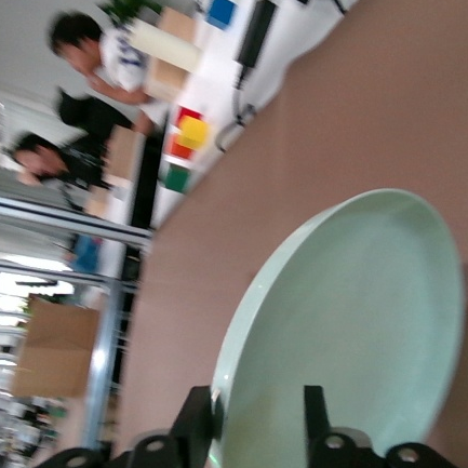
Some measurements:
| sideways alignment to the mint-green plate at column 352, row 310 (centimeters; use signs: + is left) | -4 |
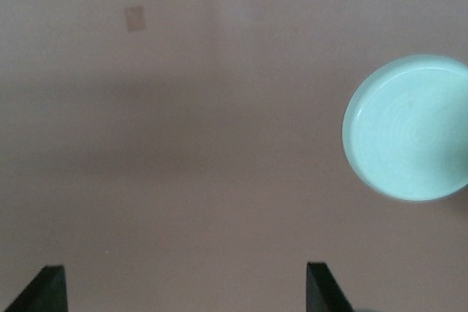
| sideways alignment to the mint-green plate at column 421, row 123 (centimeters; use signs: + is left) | -26 |
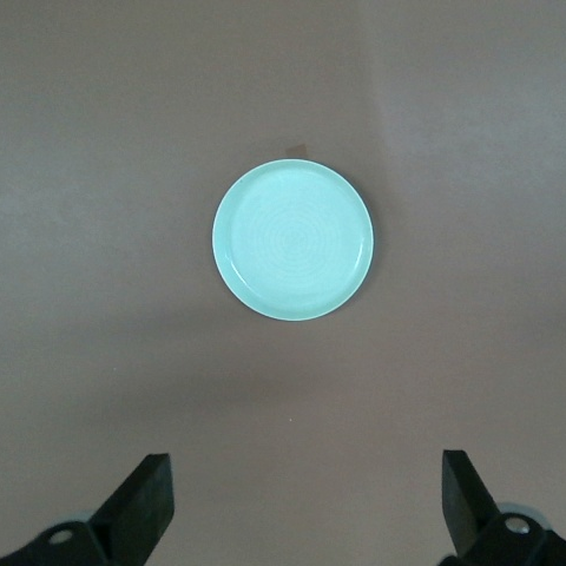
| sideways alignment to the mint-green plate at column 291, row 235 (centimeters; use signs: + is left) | 5 |
